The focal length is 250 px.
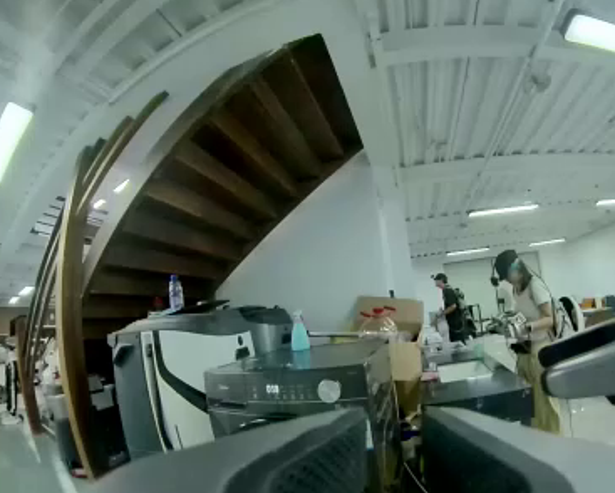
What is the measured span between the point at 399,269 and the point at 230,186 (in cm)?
172.4

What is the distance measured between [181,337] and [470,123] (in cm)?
275.8

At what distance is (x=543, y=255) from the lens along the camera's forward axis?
374.2 cm

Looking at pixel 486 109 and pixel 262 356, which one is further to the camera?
pixel 486 109

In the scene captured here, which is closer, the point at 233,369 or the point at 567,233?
the point at 233,369

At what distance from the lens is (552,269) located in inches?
139.45

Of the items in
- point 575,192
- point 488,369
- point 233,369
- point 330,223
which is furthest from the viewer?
point 575,192

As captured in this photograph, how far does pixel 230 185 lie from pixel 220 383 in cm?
142.6

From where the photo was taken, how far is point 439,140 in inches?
91.13

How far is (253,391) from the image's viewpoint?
2.414ft

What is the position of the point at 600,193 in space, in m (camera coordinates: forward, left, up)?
(2.501, -4.879, 1.218)

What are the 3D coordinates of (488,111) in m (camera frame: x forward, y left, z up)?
(1.803, -1.516, 1.314)

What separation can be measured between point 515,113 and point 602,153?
1.781 metres

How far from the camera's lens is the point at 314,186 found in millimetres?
2399

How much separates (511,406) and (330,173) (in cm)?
223.8

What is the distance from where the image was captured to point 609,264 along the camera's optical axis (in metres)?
2.378

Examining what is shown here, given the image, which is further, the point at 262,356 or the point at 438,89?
the point at 438,89

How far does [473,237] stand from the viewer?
396.0 cm

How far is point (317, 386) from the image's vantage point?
65.6 centimetres

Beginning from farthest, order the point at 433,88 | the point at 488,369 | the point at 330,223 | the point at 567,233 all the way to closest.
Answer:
the point at 567,233
the point at 330,223
the point at 433,88
the point at 488,369

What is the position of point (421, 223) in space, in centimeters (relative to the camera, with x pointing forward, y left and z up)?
(402.0, -189.7, 43.3)

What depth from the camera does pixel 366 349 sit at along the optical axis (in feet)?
2.853

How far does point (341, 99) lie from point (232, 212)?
1.244m
